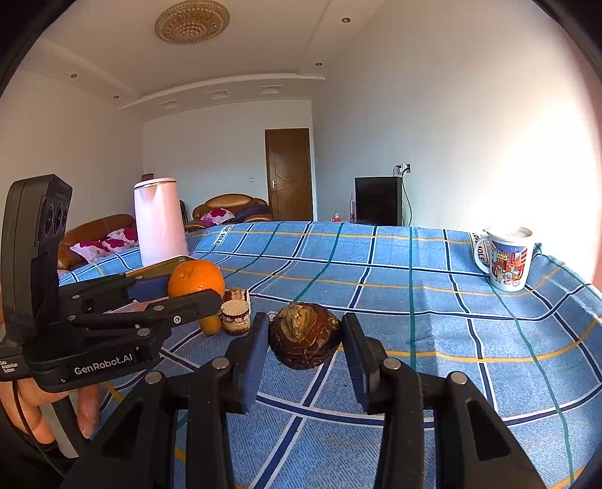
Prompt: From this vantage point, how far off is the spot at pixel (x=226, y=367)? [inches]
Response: That's 2.9in.

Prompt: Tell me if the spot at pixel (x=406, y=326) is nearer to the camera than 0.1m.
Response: no

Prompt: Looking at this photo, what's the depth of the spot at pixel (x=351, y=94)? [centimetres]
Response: I'd estimate 221.4cm.

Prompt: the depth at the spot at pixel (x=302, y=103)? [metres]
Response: About 3.928m from the camera.

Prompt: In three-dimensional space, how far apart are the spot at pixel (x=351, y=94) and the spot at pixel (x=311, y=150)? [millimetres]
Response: Around 2152mm, point to point.

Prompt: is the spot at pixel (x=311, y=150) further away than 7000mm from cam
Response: no

